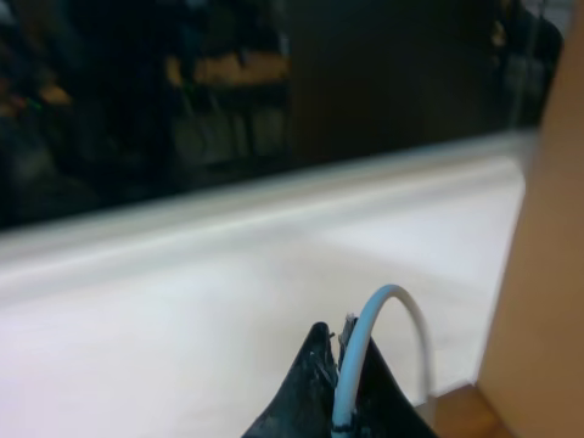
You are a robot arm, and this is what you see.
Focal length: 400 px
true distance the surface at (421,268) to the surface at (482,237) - 3.2 in.
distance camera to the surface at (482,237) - 17.3 in.
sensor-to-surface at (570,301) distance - 14.6 in.
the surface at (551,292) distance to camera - 15.5 in.
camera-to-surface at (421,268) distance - 17.1 in.
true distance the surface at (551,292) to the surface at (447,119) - 8.4 in.
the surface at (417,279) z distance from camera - 17.3 in.
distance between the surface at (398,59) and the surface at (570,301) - 11.6 in.
